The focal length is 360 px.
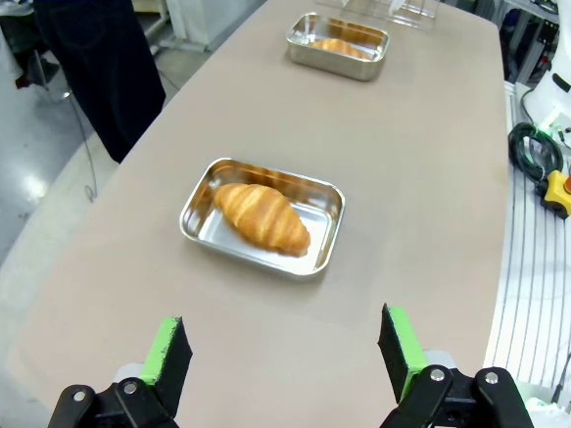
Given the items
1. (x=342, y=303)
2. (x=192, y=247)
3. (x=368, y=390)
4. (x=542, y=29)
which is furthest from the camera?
(x=542, y=29)

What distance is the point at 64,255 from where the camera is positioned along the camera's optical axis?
0.449 m

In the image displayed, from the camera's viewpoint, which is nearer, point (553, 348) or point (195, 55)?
point (553, 348)

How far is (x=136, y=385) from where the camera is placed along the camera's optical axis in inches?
3.52

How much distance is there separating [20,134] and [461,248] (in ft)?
7.880

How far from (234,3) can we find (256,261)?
2.164 metres

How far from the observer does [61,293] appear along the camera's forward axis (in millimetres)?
422

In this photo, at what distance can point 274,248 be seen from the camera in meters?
0.442

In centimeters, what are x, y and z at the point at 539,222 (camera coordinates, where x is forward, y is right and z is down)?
(63.2, 54.8, 1.8)

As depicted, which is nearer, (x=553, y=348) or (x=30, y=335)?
(x=30, y=335)

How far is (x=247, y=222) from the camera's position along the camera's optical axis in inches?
17.07

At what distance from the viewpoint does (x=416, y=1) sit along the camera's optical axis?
0.807 metres

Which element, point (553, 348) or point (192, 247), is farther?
point (553, 348)

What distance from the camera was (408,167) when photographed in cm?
52.5

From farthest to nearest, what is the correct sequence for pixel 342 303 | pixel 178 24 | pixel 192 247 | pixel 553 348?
pixel 178 24 > pixel 553 348 > pixel 192 247 > pixel 342 303

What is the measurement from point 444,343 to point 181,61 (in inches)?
84.53

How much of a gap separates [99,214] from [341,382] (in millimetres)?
408

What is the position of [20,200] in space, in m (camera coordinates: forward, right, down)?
(1.547, -1.433, -0.078)

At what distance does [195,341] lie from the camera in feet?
1.302

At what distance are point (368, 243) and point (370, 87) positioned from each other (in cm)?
31.3

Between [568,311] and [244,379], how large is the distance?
0.634m

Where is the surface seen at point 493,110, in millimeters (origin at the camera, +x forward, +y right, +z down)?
(600, 411, -205)

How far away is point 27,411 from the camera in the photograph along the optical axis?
1033 millimetres
